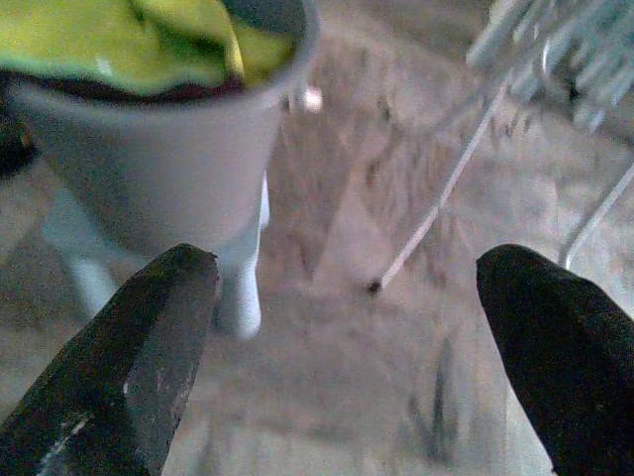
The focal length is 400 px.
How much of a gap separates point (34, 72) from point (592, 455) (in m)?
0.35

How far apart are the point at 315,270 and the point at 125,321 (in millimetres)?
873

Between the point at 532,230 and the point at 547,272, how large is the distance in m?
1.21

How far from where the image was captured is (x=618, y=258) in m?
1.17

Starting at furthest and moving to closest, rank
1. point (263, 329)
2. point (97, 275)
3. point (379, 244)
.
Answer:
point (379, 244) > point (263, 329) > point (97, 275)

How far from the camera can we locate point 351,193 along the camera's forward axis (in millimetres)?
1071

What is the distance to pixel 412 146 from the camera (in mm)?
1217

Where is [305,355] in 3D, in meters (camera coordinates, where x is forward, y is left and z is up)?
(0.831, 0.031, -0.254)

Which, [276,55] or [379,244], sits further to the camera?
[379,244]

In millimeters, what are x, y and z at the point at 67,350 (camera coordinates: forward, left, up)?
(62, 40, -18)

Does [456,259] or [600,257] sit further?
[600,257]

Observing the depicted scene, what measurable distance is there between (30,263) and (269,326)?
0.52m

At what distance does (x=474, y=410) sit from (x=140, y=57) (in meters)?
0.89

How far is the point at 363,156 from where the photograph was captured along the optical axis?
1.15 metres

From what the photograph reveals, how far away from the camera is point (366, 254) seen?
985 mm

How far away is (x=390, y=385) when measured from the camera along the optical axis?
0.84m

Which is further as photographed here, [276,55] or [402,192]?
[402,192]

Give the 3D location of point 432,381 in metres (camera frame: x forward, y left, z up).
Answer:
(0.864, -0.243, -0.321)

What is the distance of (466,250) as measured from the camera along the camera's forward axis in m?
1.06

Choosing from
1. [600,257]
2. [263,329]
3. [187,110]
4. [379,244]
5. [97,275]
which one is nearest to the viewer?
[187,110]

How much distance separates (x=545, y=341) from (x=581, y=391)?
10 mm

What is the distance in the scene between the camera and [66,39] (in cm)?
29.3

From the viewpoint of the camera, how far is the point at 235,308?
2.432ft
